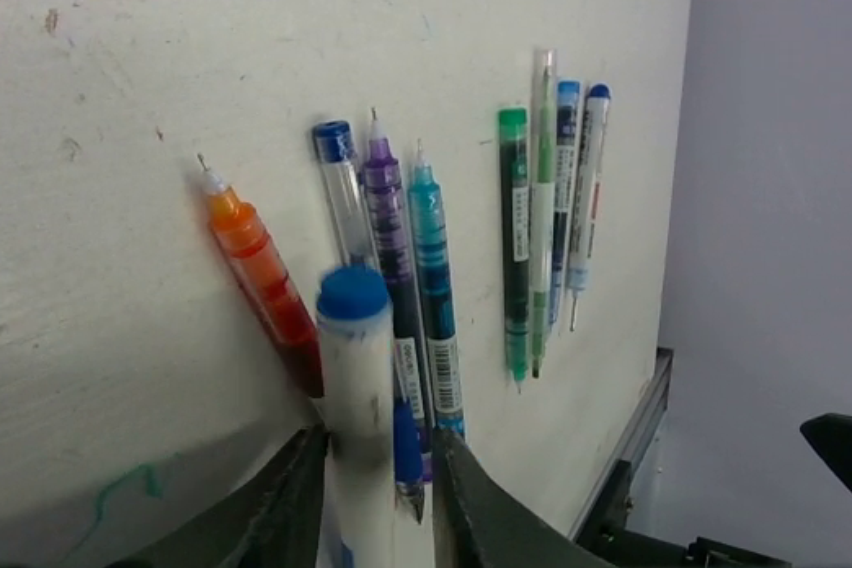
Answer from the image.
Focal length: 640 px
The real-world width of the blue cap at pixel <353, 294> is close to 0.013 metres.
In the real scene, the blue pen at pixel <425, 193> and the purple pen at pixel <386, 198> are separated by 0.021 metres, point to point.
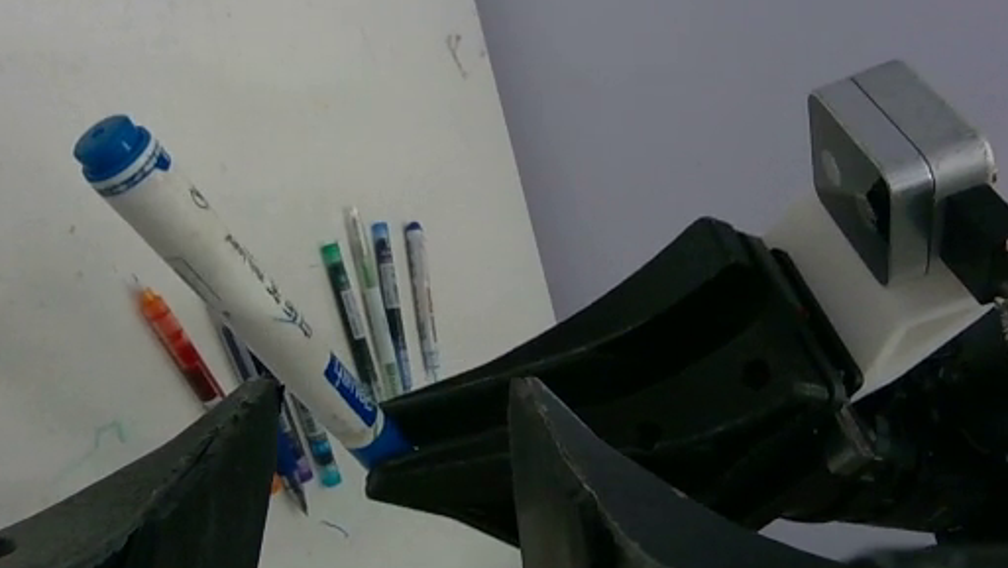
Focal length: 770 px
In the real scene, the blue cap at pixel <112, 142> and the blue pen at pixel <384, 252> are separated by 0.359 metres, point to point.
